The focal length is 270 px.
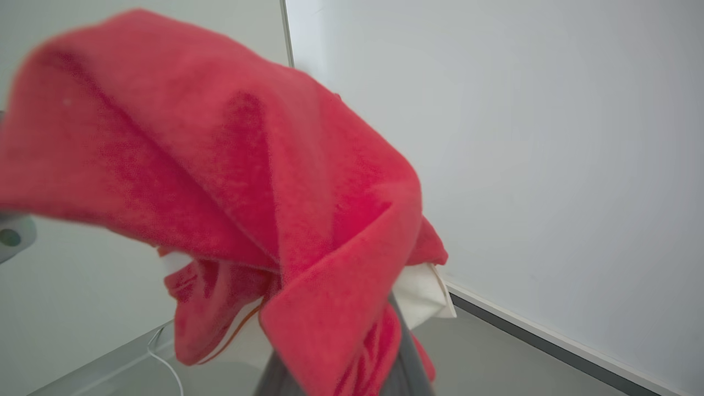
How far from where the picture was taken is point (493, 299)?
28.70 inches

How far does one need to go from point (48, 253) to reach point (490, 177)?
35.95 inches

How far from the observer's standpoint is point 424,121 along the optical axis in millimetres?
704

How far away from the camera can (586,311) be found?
1.818 ft

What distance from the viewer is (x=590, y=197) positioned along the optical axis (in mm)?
483

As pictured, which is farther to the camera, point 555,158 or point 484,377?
point 484,377

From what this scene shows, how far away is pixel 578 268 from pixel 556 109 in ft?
1.060

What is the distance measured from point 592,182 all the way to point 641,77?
177mm

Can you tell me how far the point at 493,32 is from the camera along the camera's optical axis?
0.510 metres

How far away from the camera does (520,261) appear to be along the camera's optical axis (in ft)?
2.080

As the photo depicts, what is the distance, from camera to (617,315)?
1.673 feet

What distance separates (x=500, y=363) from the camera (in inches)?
25.05

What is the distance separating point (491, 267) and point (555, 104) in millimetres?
403

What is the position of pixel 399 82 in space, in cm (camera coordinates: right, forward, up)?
(13.2, 72.5, 37.8)

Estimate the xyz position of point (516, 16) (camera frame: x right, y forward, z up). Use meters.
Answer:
(0.306, 0.472, 0.376)

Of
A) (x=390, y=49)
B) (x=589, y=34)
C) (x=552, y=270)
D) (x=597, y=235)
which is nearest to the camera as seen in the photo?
(x=589, y=34)

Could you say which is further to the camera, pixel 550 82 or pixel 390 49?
pixel 390 49

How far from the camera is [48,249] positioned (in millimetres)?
469

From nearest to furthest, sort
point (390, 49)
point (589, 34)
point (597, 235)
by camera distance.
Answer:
point (589, 34) < point (597, 235) < point (390, 49)

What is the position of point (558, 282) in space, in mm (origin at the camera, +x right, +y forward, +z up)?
(462, 581, -138)

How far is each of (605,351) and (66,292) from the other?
112.8cm

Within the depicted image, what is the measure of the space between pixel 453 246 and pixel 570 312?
302 mm

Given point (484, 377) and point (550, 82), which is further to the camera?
point (484, 377)
